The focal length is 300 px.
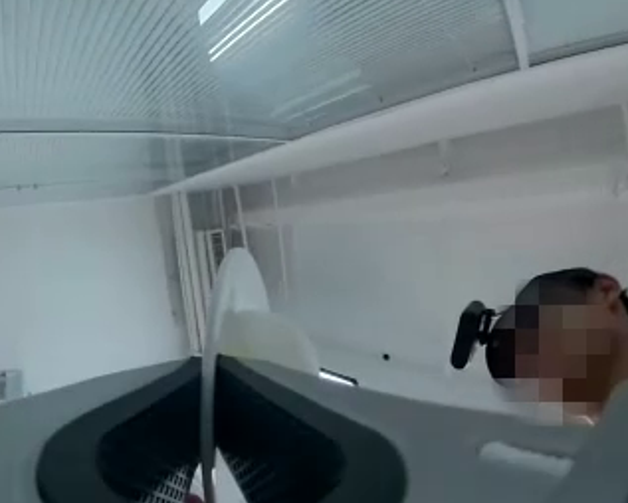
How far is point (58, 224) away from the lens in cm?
228.7

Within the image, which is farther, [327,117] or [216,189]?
[216,189]

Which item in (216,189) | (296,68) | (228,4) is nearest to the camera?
(228,4)

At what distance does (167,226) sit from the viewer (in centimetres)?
334.2

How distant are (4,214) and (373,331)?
3.661 metres

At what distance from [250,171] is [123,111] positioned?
1.656 metres

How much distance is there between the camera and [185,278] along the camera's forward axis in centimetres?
323.6

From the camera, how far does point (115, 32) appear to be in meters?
0.380

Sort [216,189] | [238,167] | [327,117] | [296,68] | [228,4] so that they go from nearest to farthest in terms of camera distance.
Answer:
[228,4]
[296,68]
[327,117]
[238,167]
[216,189]

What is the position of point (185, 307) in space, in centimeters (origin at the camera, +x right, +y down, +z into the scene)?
(-149.0, 70.9, 332.0)

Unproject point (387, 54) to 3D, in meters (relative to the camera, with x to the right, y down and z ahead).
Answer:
(0.229, -0.524, 0.741)

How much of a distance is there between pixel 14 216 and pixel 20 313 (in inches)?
39.86

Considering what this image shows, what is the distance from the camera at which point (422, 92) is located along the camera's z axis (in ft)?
3.561

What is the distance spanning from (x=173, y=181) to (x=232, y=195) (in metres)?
1.178

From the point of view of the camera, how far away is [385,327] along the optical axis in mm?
2651

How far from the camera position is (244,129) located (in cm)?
121.8

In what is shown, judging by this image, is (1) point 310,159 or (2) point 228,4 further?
(1) point 310,159

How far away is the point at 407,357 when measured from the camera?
257.4 cm

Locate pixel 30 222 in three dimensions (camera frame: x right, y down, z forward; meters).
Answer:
(-2.717, -0.217, 2.054)

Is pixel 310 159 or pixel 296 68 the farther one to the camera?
pixel 310 159

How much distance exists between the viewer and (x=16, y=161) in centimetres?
83.4

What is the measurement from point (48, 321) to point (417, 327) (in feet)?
11.441

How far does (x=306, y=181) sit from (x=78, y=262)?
2537 millimetres
